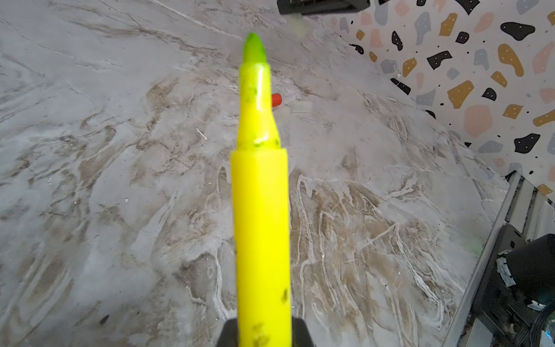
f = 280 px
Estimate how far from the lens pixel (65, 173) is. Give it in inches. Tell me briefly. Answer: 9.0 in.
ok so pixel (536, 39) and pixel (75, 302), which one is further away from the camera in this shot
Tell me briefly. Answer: Pixel (536, 39), by depth.
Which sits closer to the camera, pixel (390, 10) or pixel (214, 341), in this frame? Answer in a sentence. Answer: Pixel (214, 341) is closer to the camera.
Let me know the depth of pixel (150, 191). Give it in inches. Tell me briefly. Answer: 9.8 in.
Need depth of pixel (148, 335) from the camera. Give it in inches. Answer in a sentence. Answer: The camera is 7.3 in from pixel (148, 335).
